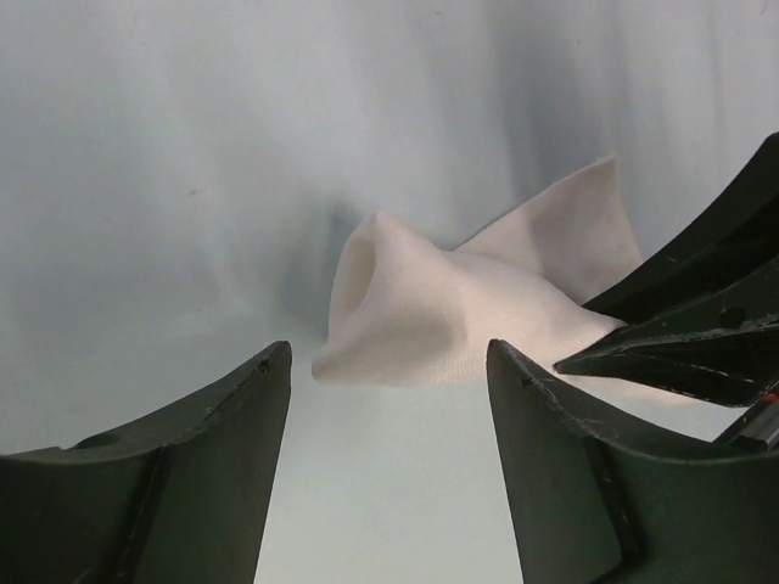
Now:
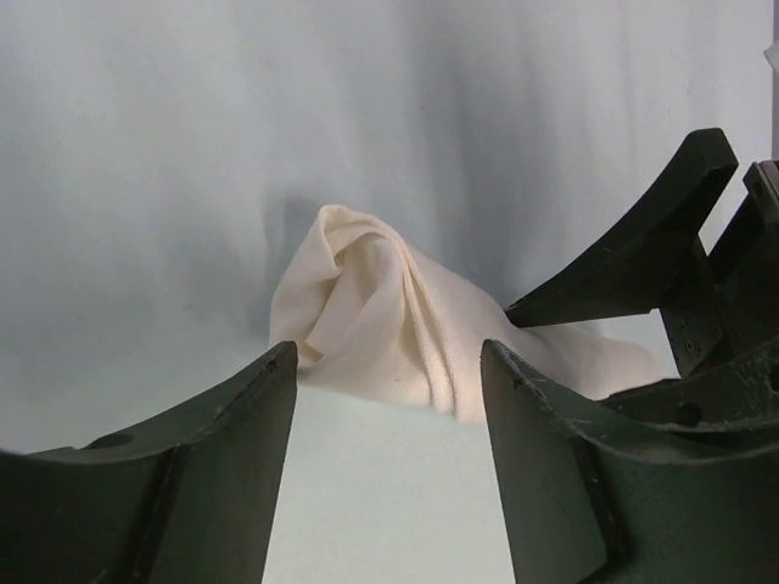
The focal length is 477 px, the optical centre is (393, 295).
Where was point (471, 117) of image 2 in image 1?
[507, 25]
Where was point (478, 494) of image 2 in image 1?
hidden
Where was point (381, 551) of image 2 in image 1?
[416, 467]
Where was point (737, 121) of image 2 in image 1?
out of view
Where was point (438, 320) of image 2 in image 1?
moved
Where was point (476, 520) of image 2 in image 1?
hidden
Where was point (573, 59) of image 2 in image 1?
out of view
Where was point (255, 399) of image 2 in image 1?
on the gripper
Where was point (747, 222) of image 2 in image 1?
moved
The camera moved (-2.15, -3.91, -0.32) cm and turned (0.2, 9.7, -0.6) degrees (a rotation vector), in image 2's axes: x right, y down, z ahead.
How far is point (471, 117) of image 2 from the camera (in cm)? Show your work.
Same point in image 1: (507, 25)
Lens distortion: small
Corrected for the turn = (507, 25) rotated by (-0.2, -9.7, 0.6) degrees = (427, 35)
Parallax in y = 35 - 117 = -82 px
Pixels from centre = 35 - 295 = -260 px
Depth = (focal length * move down - pixels from centre * move ahead) / parallax = (477 * (-3.91) - (-260) * (-0.32)) / (-82) = (-1865.07 - 83.2) / (-82) = -1948.27 / (-82) = 23.8 cm
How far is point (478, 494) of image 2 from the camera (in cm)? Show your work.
Same point in image 1: hidden, so can't triangulate
Depth ≈ 26.3 cm
